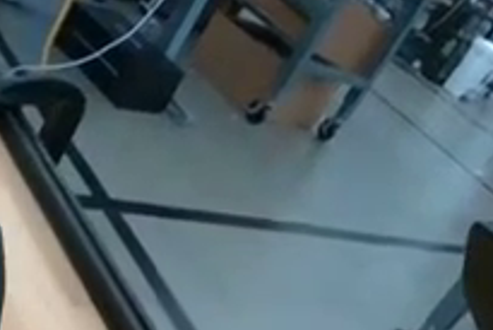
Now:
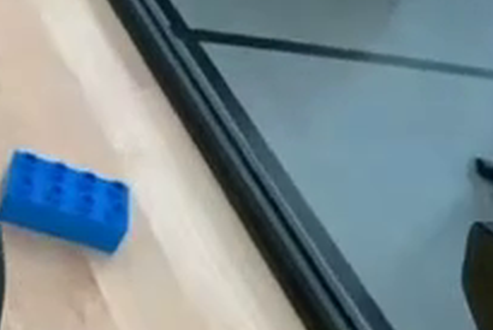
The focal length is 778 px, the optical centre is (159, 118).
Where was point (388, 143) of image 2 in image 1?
[309, 315]
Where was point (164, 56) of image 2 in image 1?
[94, 265]
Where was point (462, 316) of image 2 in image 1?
out of view
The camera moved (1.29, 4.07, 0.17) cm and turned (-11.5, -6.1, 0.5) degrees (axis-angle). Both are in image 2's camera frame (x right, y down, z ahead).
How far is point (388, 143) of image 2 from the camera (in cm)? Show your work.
Match in image 1: (309, 315)
Lens distortion: small
With the camera's turn undone = (309, 315) rotated by (11.5, 6.1, -0.5) degrees = (392, 156)
Parallax in y = 156 - 143 = 13 px
Pixels from centre = 156 - 118 = 38 px
Depth = (focal length * move down - pixels from centre * move ahead) / parallax = (778 * 4.07 - 38 * 0.17) / 13 = (3166.46 - 6.46) / 13 = 3160 / 13 = 243.1 cm
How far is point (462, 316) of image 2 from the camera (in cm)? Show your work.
Match in image 1: out of view, so can't triangulate
Estimated depth ≈ 192.7 cm
